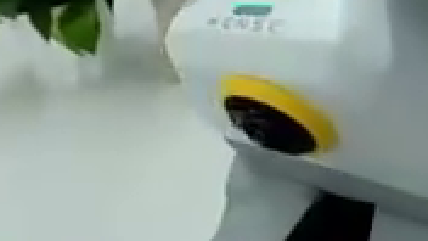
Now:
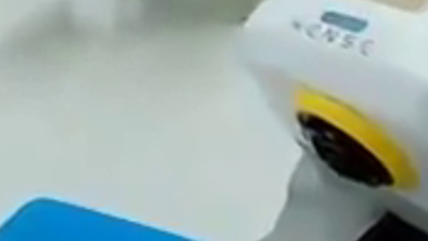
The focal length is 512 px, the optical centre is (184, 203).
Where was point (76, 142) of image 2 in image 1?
[37, 195]
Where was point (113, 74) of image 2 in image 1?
[71, 132]
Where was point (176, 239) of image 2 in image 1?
out of view
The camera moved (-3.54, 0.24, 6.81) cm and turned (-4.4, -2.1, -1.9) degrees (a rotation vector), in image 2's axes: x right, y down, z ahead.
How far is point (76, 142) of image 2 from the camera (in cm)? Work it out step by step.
Same point in image 1: (37, 195)
Lens distortion: too large to triangulate
Depth by eye ≈ 44.7 cm
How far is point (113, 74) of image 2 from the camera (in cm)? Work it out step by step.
Same point in image 1: (71, 132)
Lens distortion: too large to triangulate
Depth by eye ≈ 54.9 cm
